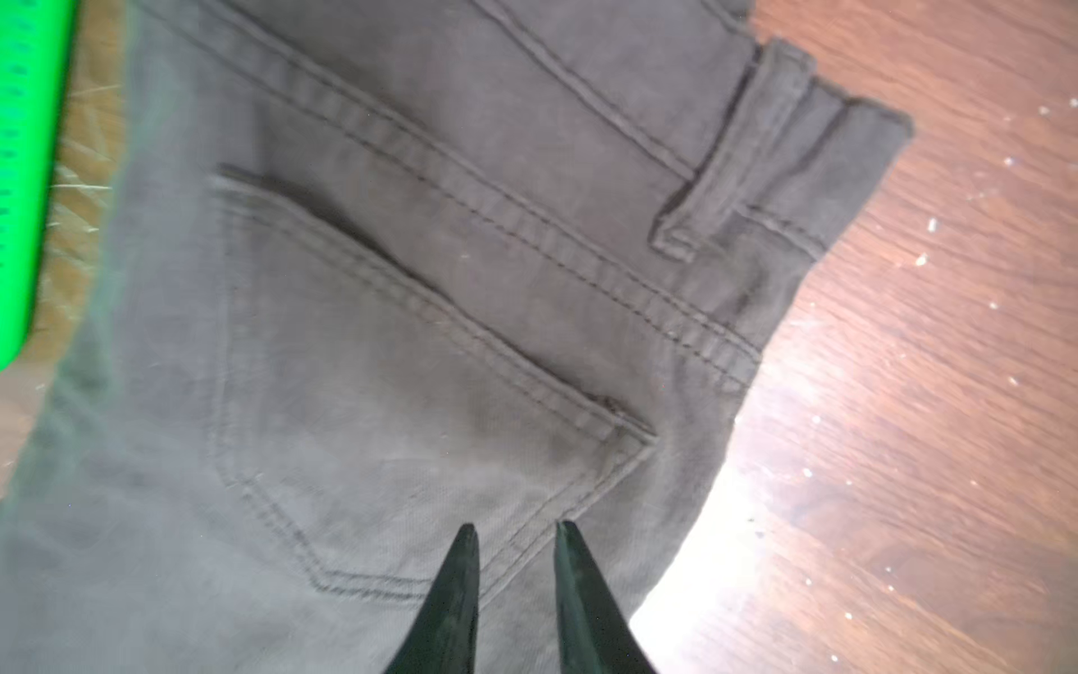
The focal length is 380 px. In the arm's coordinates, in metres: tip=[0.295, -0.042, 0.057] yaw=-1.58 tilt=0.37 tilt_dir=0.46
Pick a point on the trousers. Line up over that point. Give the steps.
Trousers: pixel (469, 232)
Where the gripper would land: (546, 479)
Gap right in the picture: about -0.025 m
Gap up in the picture: about 0.076 m
Picture right, in the arm's axes = (cos(yaw), sin(yaw)) = (cos(-1.58), sin(-1.58)) = (-0.009, -1.000)
Picture up, in the arm's axes = (-sin(yaw), cos(yaw)) = (1.000, -0.009)
Move = gap right * picture right + gap up * picture up = -0.025 * (-0.009, -1.000) + 0.076 * (1.000, -0.009) = (0.076, 0.024) m
New position = tip + move = (0.295, -0.042) + (0.076, 0.024) = (0.371, -0.018) m
Distance to move = sqrt(0.076^2 + 0.024^2) = 0.080 m
Lined up before moving (within 0.02 m)? 0.080 >= 0.02, so no
